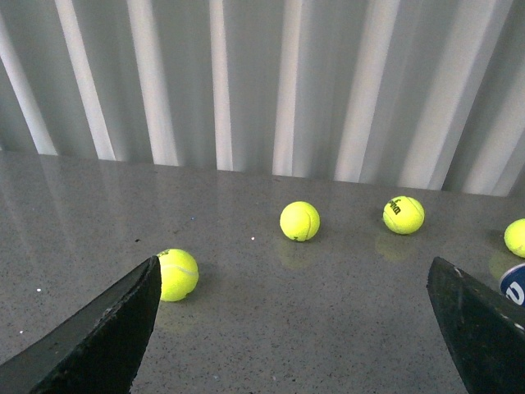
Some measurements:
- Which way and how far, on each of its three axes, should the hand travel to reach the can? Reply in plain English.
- Travel 30.0 centimetres to the right, 21.2 centimetres down and 21.9 centimetres forward.
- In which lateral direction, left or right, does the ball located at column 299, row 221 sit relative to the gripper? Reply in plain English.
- Looks like right.
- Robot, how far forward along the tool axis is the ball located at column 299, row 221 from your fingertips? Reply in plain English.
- 36.3 centimetres from the fingertips.
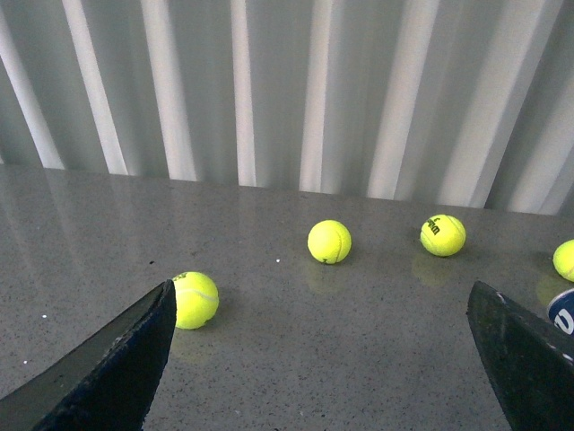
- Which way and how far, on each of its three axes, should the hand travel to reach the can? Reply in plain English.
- Travel 29.4 centimetres to the right, 20.9 centimetres down and 21.3 centimetres forward.
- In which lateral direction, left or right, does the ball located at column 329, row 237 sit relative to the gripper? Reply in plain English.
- Looks like right.
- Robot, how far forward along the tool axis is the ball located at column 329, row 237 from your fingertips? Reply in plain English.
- 36.8 centimetres from the fingertips.
